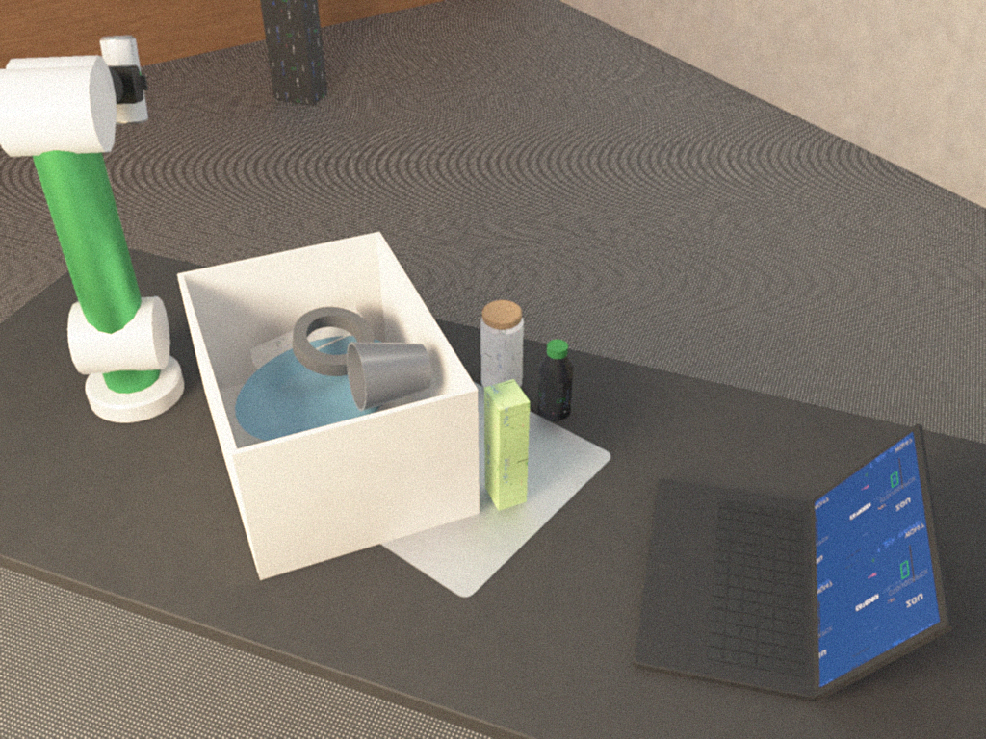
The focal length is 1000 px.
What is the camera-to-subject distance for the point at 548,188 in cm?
354.3

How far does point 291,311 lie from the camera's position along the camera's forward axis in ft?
5.004

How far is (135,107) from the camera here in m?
1.605

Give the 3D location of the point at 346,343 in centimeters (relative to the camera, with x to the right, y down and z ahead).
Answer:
(-21.3, -3.8, 145.3)

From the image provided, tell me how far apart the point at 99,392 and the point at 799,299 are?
7.040 feet

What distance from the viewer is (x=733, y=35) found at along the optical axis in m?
4.138

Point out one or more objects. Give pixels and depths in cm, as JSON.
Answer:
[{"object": "bottle", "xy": [556, 382], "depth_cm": 145.9}, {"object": "cup", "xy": [386, 371], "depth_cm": 126.1}]

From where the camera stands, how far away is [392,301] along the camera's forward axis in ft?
4.965

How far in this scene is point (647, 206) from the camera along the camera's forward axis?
3.443 metres

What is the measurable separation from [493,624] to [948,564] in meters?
0.597

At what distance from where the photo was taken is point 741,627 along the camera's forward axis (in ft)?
3.949

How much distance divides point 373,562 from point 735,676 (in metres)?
0.470

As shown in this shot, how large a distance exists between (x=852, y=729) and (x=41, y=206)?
3192 millimetres

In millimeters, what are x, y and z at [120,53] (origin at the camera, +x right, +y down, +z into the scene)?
(-584, -496, 1570)

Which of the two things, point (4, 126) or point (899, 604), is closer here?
point (899, 604)

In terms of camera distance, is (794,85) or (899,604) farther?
(794,85)

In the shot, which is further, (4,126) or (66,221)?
(66,221)

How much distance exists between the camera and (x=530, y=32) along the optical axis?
4711 mm
